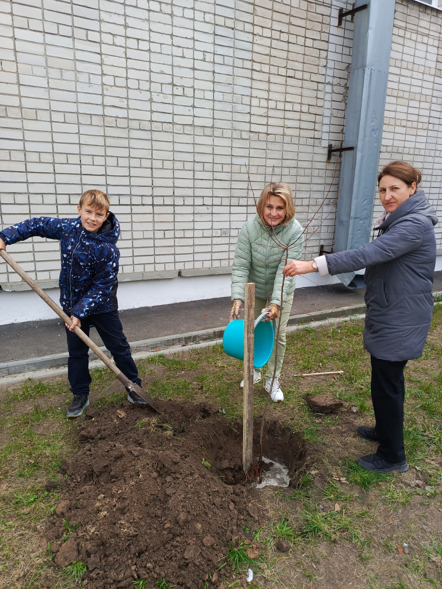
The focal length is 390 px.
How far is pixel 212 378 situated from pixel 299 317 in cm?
195

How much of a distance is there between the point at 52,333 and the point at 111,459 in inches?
93.6

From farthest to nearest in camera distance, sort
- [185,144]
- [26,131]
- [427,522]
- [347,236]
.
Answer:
[347,236], [185,144], [26,131], [427,522]

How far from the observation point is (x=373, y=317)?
241 cm

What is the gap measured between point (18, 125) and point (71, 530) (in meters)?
4.03

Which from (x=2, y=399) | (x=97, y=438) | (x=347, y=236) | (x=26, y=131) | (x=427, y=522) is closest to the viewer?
(x=427, y=522)

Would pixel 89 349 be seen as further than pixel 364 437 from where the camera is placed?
Yes

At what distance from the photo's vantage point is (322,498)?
90.3 inches

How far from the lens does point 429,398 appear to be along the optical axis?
3.46 m

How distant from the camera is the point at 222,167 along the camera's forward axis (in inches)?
218

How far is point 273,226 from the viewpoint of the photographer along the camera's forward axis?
9.45 ft

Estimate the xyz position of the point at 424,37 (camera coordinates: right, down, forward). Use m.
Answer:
(3.56, -4.50, 6.86)

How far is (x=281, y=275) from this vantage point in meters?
3.05

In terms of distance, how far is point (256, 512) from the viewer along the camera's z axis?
2169 mm

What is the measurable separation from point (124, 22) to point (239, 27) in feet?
5.19

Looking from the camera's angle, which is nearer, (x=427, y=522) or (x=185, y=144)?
(x=427, y=522)

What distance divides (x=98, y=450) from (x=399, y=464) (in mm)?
1950

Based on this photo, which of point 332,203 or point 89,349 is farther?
point 332,203

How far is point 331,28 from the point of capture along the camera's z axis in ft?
19.6

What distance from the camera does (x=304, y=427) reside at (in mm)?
3002

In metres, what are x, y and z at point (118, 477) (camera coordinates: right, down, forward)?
(-0.59, 1.06, 2.28)

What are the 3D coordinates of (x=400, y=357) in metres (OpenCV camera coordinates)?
(1.05, 0.37, 2.30)

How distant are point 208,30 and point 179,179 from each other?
1.90 metres
